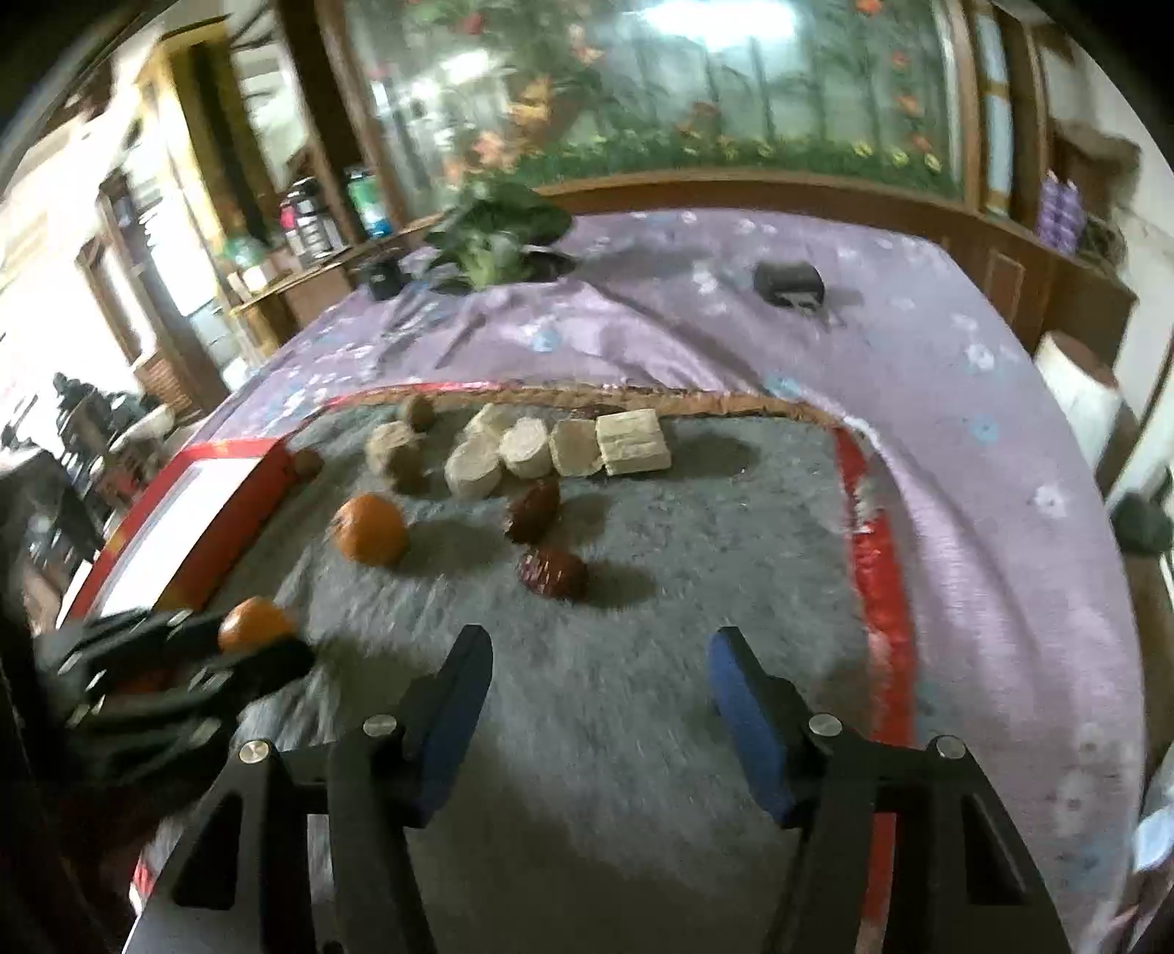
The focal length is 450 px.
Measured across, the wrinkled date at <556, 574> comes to 18 millimeters.
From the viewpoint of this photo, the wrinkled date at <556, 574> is 163 millimeters away.
